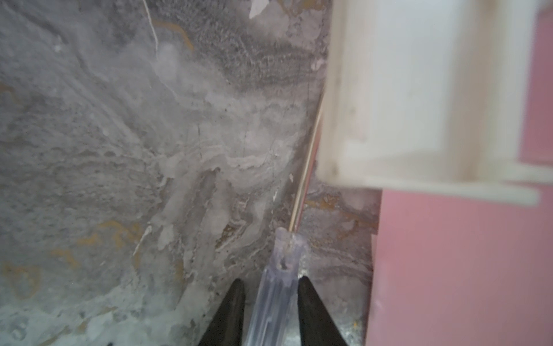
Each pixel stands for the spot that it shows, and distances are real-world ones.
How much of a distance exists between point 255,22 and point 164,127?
0.209 ft

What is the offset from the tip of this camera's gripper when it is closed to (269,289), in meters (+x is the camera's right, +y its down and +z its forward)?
(0.000, 0.001, 0.002)

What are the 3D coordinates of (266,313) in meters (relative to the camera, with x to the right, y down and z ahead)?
(-0.002, 0.063, 0.097)

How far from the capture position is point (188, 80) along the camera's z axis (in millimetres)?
90

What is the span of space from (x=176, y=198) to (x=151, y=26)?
73mm

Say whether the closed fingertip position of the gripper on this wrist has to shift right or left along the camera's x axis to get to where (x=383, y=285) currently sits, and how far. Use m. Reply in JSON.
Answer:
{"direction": "right", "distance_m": 0.056}

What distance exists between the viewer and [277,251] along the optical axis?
0.321 feet

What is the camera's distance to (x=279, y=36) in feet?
0.312

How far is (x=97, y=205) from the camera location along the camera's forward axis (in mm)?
87

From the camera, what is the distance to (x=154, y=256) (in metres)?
0.091

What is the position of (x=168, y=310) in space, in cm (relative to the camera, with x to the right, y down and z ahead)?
(-4.9, 5.9, 9.3)

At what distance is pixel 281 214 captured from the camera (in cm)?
9.9

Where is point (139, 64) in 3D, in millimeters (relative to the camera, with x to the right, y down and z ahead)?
(-59, -48, 87)

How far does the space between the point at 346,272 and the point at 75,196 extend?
0.136 meters

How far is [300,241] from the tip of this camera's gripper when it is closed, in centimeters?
2.7

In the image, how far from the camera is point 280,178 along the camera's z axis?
0.098 metres

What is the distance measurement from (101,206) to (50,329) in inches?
2.23

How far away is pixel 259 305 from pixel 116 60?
125 mm

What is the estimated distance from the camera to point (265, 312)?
0.097m

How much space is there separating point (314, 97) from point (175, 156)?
0.242 feet

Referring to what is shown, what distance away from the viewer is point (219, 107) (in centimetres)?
9.3
